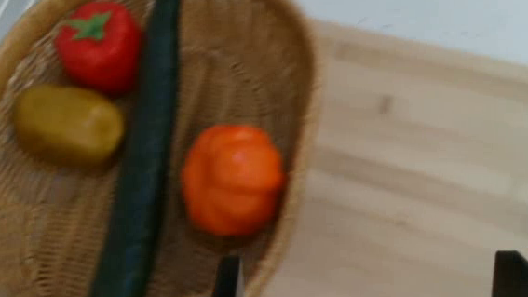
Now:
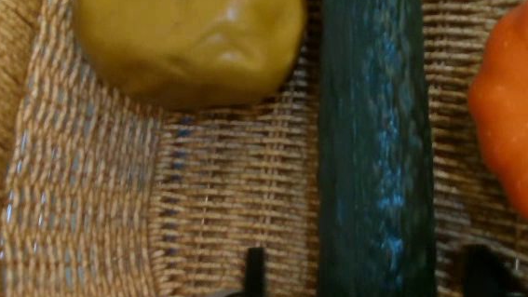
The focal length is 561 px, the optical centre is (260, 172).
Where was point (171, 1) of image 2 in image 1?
[60, 112]
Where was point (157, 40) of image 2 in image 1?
[49, 127]
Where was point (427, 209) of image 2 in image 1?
[154, 214]
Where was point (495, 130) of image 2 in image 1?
[186, 183]
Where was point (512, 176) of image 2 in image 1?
[189, 202]
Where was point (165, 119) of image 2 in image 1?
[48, 171]
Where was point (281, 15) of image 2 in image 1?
[111, 126]
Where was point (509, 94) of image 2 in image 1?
[191, 168]
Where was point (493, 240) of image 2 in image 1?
[193, 243]
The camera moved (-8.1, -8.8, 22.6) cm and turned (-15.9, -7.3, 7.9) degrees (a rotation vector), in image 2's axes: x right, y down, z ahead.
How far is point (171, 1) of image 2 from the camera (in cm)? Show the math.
Match in image 1: (60, 112)
Lens distortion: small
With the camera's turn undone = (60, 112) rotated by (15.9, 7.3, -7.9) degrees = (110, -24)
Parallax in x = 110 - 171 = -61 px
Pixels from centre = 110 - 260 = -150 px
Depth = (focal length × move right - pixels from centre × move ahead) / parallax = (561 × (-8.1) - (-150) × 22.6) / (-61) = (-4544.1 - (-3390)) / (-61) = -1154.1 / (-61) = 18.9 cm
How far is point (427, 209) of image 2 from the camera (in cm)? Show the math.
Match in image 1: (154, 214)
Lens distortion: small
With the camera's turn undone = (154, 214) rotated by (15.9, 7.3, -7.9) degrees = (222, 67)
Parallax in x = 222 - 427 = -205 px
Pixels from centre = 222 - 260 = -38 px
Depth = (focal length × move right - pixels from centre × move ahead) / parallax = (561 × (-8.1) - (-38) × 22.6) / (-205) = (-4544.1 - (-858.8)) / (-205) = -3685.3 / (-205) = 18.0 cm
